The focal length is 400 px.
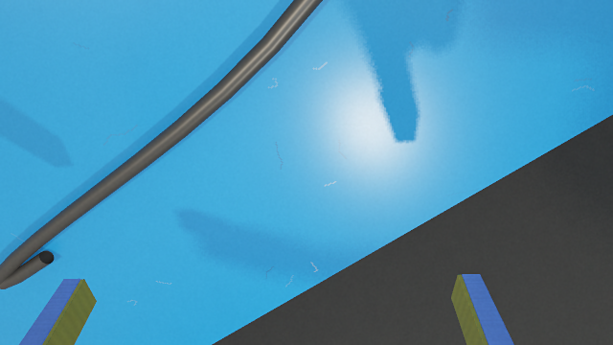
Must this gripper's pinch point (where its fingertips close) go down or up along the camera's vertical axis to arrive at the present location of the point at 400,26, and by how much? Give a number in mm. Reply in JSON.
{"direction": "up", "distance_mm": 79}

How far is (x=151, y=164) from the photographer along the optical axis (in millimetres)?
146

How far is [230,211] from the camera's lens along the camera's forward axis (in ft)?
0.527

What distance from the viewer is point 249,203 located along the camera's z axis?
0.159 metres

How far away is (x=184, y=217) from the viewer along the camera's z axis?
0.162 m

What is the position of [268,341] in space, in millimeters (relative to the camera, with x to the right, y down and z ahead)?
(-66, 294, 689)

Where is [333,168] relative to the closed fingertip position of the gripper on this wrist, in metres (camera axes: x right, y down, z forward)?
(0.021, -0.036, 0.030)

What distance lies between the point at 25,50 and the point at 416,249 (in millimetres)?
560

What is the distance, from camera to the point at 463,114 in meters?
0.138

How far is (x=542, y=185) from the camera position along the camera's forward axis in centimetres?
52.1

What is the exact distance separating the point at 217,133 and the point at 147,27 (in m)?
0.040

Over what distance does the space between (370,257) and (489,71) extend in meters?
0.551

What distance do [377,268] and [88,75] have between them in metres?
0.561

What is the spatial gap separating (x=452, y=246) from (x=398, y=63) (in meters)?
0.484

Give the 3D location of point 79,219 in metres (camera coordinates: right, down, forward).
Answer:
(-0.092, 0.019, 0.160)

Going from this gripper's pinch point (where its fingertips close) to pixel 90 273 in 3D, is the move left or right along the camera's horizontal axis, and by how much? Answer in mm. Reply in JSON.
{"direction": "left", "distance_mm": 87}

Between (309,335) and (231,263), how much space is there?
506 millimetres

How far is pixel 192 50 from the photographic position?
122mm

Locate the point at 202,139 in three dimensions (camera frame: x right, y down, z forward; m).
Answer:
(-0.037, -0.012, 0.140)

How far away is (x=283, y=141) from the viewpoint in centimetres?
14.2

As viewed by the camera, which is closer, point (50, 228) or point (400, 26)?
point (400, 26)

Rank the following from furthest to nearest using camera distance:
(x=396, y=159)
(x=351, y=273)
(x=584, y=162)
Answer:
(x=351, y=273) → (x=584, y=162) → (x=396, y=159)

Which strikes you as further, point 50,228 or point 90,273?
point 90,273

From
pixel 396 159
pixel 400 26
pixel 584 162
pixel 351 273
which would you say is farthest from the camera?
pixel 351 273

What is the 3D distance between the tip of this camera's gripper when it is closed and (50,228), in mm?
97

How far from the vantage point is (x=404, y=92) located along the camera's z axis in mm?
133
